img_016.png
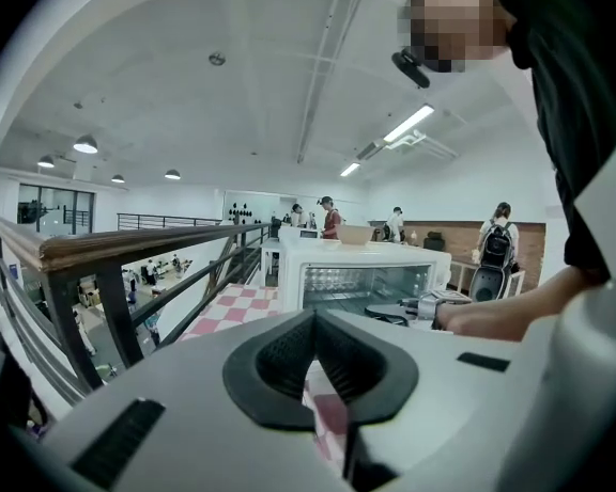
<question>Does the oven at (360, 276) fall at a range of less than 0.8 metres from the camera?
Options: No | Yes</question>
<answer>Yes</answer>
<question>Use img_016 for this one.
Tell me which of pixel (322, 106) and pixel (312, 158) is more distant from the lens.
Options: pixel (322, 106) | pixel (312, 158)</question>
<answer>pixel (312, 158)</answer>
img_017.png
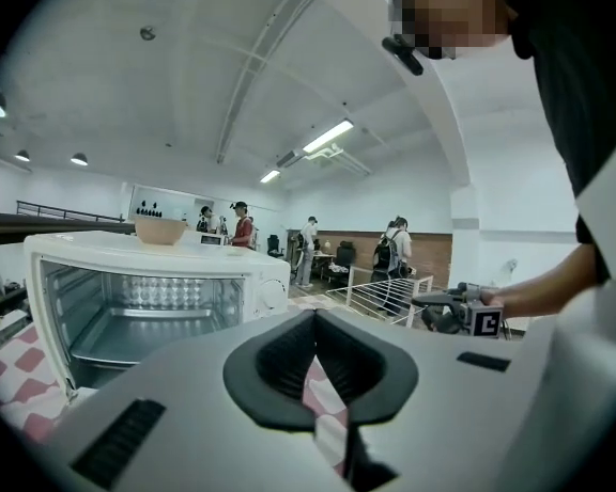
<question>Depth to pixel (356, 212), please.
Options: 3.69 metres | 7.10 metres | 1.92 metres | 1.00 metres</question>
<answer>3.69 metres</answer>
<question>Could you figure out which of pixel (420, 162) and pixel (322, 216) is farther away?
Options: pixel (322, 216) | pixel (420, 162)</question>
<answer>pixel (322, 216)</answer>
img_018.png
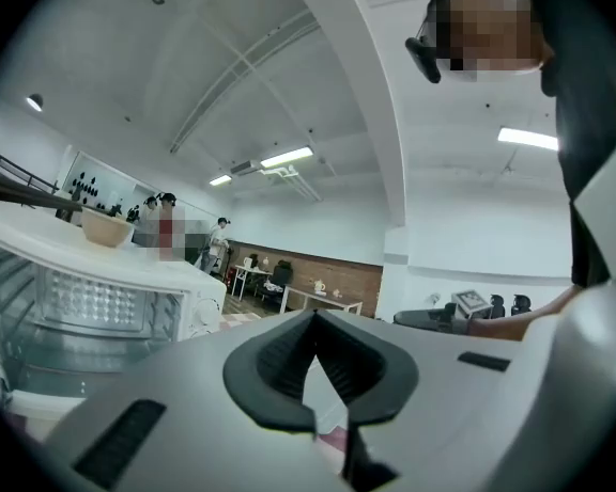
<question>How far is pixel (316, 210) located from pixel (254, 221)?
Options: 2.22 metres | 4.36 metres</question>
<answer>2.22 metres</answer>
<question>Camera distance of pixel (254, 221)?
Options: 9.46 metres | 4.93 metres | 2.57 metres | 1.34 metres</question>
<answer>4.93 metres</answer>
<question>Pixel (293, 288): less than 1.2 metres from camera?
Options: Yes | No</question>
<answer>No</answer>
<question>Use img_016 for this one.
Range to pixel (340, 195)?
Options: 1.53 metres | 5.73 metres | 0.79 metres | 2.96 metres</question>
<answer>5.73 metres</answer>
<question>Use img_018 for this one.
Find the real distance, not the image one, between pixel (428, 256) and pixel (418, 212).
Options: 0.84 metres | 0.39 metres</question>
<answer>0.84 metres</answer>
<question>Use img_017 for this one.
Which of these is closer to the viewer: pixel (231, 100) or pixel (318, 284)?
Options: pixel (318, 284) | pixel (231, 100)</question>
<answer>pixel (231, 100)</answer>
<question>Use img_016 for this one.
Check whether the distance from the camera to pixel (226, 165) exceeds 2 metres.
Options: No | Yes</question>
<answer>Yes</answer>
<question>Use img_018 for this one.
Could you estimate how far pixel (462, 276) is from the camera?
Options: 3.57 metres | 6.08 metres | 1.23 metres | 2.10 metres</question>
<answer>2.10 metres</answer>
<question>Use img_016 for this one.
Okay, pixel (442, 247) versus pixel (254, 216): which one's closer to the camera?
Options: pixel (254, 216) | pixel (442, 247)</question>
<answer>pixel (442, 247)</answer>
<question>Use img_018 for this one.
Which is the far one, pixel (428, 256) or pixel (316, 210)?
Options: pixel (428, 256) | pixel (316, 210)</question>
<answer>pixel (316, 210)</answer>
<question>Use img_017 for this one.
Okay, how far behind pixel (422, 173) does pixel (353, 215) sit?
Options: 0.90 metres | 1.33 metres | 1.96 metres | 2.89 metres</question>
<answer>1.33 metres</answer>
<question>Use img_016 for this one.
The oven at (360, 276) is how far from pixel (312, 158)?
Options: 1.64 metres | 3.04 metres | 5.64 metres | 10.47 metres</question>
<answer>5.64 metres</answer>
